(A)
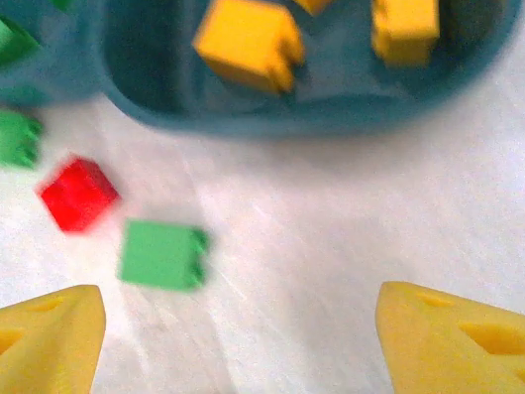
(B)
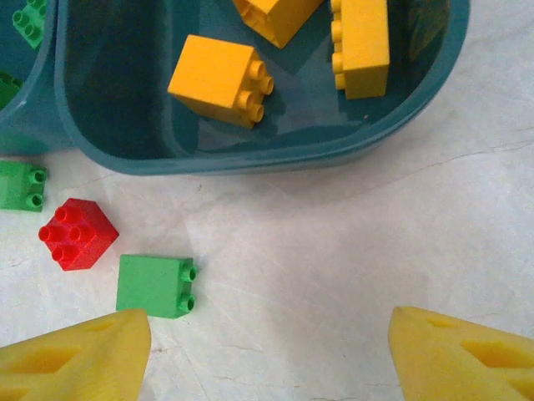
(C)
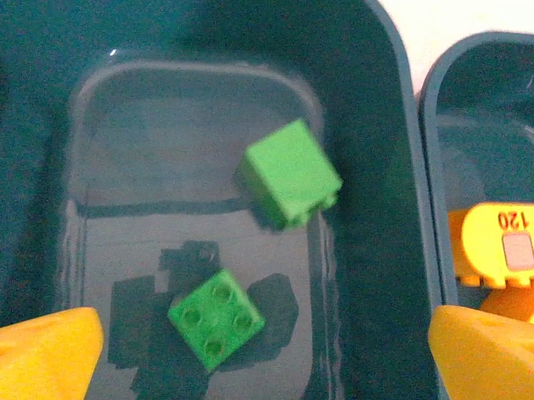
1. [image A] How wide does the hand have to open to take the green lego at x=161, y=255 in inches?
Somewhere near 1.7in.
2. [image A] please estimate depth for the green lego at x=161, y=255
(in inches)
7.6in, roughly.
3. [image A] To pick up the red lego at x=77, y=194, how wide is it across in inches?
Something like 1.4in.
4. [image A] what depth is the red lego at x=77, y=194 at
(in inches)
That's 8.2in.
